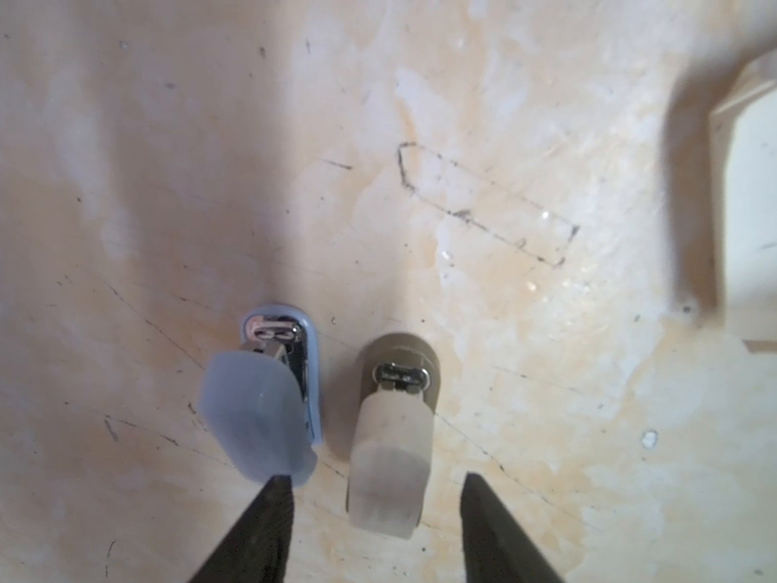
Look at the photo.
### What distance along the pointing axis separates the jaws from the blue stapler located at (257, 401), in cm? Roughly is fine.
1 cm

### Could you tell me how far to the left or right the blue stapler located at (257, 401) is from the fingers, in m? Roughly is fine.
Left 0.03 m

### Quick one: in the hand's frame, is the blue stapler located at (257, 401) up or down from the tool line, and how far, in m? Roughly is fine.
Up 0.02 m

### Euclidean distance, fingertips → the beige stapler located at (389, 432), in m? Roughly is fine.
0.02 m

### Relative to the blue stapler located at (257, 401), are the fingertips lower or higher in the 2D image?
Lower

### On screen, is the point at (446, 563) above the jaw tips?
No

